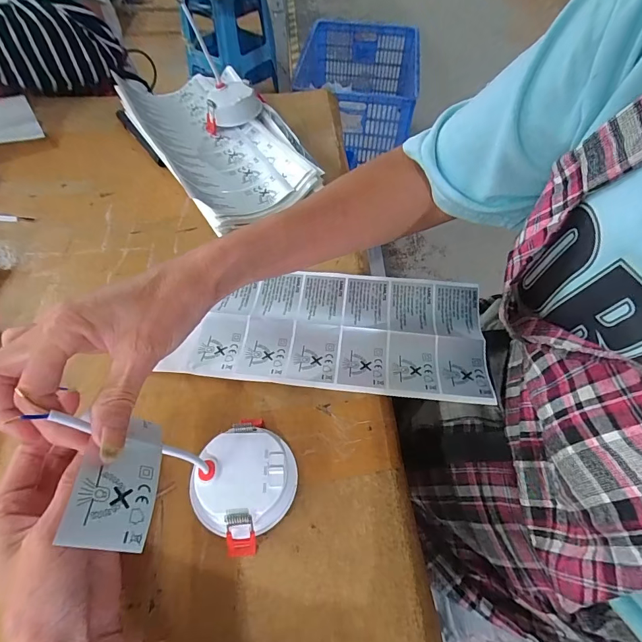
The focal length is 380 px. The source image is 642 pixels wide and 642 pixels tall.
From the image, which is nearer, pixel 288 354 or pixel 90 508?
pixel 90 508

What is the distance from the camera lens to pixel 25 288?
0.377 m

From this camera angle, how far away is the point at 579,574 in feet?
0.711

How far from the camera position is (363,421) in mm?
301

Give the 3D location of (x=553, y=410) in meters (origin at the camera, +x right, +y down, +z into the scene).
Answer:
(0.133, 0.052, 0.221)

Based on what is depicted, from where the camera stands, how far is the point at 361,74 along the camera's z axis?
2088 mm

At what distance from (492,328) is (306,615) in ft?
0.987

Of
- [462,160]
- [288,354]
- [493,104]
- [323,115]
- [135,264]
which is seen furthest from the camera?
[323,115]

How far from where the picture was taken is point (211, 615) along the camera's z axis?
0.234m

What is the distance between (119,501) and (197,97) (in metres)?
0.550

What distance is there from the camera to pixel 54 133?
535mm

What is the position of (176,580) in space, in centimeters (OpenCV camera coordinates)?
(-9.2, 16.5, 24.4)

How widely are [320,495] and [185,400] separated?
5.18 inches

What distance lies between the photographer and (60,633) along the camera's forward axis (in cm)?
18.2

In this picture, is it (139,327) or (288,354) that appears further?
(288,354)

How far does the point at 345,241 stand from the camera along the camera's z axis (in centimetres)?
30.6

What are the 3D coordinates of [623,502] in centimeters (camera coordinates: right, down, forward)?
(14.0, 8.4, 17.7)

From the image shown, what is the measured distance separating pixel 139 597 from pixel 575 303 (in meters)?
0.316

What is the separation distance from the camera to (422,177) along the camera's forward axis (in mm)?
313

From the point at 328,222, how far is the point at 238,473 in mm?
186

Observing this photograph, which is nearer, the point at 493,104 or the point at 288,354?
the point at 493,104

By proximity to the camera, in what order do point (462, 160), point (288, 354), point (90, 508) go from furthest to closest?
point (288, 354)
point (462, 160)
point (90, 508)

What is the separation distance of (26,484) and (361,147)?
64.94 inches
